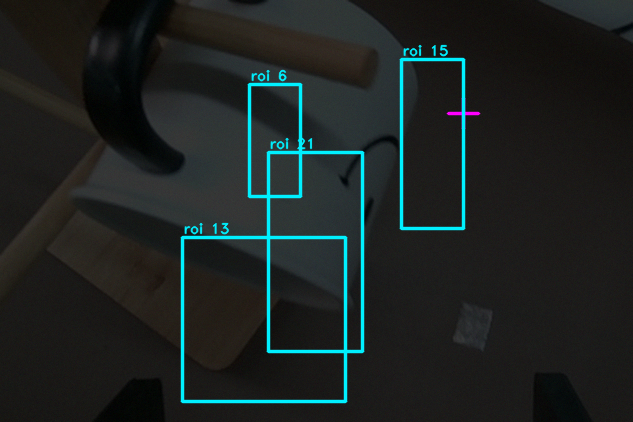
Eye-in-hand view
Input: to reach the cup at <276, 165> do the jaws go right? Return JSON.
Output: {"value": false}
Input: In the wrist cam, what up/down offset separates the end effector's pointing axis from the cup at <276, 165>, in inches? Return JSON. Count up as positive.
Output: {"up_in": 2.3}
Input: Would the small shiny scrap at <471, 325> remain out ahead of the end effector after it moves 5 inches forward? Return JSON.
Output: {"value": true}
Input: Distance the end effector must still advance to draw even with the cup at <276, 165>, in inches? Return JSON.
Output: {"value_in": 0.5}
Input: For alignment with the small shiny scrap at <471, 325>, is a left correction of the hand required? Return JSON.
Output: {"value": false}
